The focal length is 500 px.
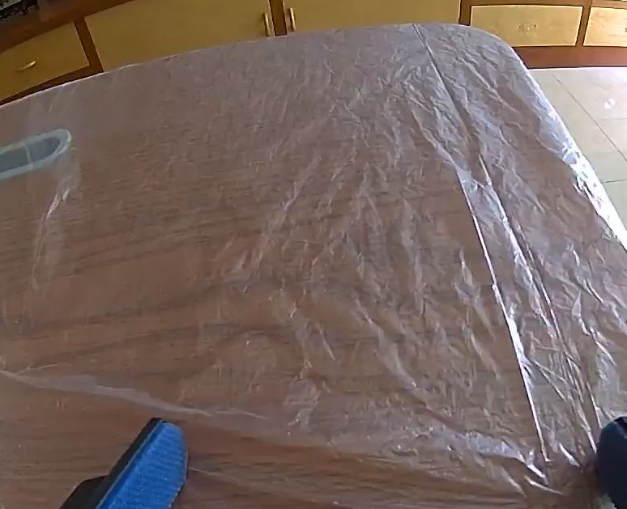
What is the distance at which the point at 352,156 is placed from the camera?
174 millimetres

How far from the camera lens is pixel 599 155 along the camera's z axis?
1250 mm

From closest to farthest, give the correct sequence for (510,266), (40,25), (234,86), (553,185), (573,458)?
1. (573,458)
2. (510,266)
3. (553,185)
4. (234,86)
5. (40,25)

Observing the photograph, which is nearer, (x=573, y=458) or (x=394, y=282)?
(x=573, y=458)

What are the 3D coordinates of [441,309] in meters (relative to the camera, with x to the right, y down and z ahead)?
(0.034, 0.014, 0.127)

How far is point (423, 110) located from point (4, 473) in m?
0.19

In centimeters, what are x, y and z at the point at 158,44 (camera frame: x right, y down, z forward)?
(-48.4, -63.1, 136.4)

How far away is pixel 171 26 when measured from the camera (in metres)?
1.33

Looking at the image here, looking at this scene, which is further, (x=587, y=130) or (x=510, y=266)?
(x=587, y=130)

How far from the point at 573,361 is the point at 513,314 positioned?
0.81 inches

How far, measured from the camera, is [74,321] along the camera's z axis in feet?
0.47

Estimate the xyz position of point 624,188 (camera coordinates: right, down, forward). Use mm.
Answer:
(836, -197, 1160)

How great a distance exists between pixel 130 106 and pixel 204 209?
0.09 metres

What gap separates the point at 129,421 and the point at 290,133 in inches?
4.62

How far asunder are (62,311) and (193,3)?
1.39 meters

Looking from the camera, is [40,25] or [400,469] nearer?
[400,469]

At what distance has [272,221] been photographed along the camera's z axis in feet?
0.52

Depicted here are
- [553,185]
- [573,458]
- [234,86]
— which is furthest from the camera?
[234,86]

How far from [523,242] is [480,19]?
1560 millimetres

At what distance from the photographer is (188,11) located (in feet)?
4.29

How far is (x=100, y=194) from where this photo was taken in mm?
179

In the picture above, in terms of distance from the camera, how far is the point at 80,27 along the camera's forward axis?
126.9 cm

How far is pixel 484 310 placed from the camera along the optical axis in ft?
0.41
